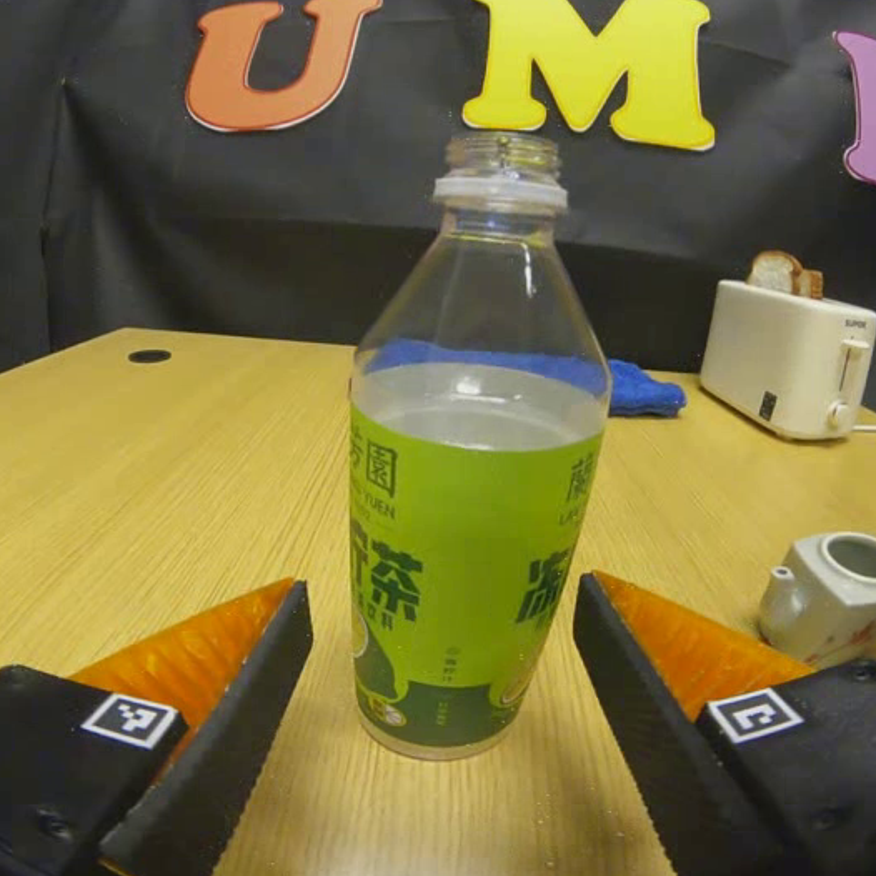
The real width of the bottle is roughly 5.3 centimeters.
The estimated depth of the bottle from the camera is 10.3 centimeters.
